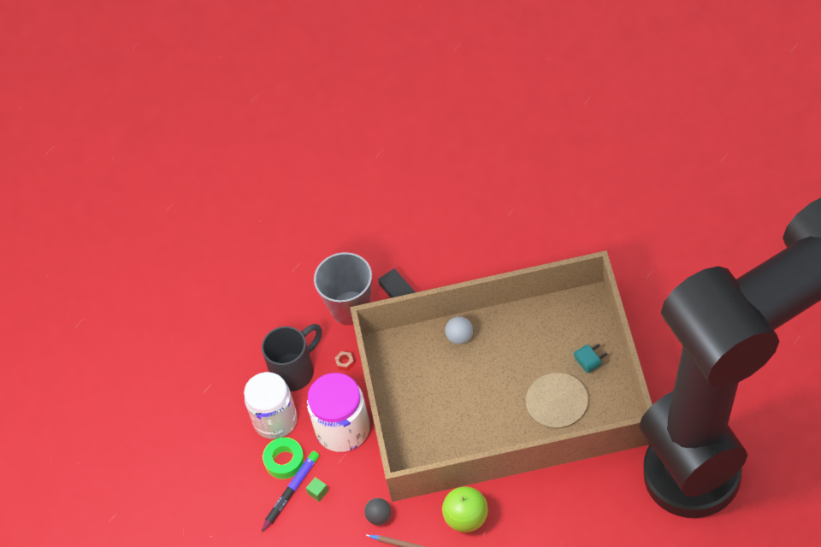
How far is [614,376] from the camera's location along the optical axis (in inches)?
121.54

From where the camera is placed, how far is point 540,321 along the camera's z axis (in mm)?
3152

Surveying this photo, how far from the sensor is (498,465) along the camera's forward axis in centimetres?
298.6

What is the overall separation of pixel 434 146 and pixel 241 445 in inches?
24.04

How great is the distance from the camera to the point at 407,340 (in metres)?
3.160

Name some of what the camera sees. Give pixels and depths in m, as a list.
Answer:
- charger [588,358]: 3.084 m
- cup [344,285]: 3.205 m

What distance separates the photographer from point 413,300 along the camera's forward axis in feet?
10.238

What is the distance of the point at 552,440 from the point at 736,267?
44.4cm

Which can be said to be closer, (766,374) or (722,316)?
(722,316)

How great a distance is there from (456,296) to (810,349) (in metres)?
0.539

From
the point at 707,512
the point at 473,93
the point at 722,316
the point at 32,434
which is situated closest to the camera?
the point at 722,316

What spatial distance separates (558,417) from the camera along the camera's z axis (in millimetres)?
3055

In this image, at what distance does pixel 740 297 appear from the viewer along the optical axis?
2637 mm

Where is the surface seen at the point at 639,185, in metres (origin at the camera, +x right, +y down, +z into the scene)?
(0.365, -0.141, 3.272)

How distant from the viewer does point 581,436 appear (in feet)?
9.711

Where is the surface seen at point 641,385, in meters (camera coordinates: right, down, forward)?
(0.337, 0.164, 2.992)

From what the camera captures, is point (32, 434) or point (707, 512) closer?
point (707, 512)

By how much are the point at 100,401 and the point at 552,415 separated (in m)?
0.697
